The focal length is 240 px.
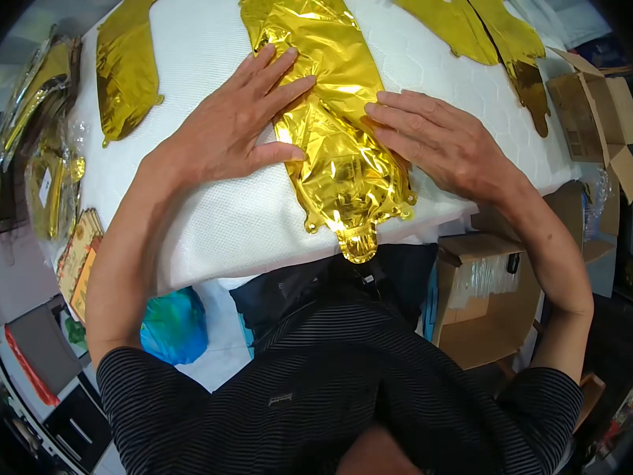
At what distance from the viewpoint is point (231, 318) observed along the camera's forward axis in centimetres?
100.0

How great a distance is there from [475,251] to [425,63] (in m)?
0.56

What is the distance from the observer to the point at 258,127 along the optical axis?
0.693ft

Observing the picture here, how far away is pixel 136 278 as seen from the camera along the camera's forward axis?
0.20 metres

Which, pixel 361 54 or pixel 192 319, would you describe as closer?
pixel 361 54

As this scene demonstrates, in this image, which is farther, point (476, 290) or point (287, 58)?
point (476, 290)

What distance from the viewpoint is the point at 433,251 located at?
470mm

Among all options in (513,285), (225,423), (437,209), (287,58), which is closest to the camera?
(225,423)

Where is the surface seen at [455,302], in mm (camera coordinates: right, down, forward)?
(529, 240, 795)

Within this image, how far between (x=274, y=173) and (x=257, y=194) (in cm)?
2.9

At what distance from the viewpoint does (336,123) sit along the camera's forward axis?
0.24 metres

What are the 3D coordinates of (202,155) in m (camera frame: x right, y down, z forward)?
(-0.102, -0.076, 0.194)

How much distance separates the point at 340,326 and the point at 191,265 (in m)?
0.22

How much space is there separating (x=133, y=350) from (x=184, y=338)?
2.155 ft

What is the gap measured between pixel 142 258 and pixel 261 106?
191mm

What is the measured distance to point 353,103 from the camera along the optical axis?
0.775 feet

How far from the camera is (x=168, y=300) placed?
2.489ft

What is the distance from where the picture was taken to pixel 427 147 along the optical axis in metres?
0.20

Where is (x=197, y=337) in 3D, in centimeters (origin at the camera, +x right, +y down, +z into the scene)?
(-49.6, 40.9, 86.6)

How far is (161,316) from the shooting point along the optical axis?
0.71 metres

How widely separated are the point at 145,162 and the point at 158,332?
0.73 meters

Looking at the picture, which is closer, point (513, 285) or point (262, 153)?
point (262, 153)

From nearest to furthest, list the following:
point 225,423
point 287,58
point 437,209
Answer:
point 225,423 → point 287,58 → point 437,209
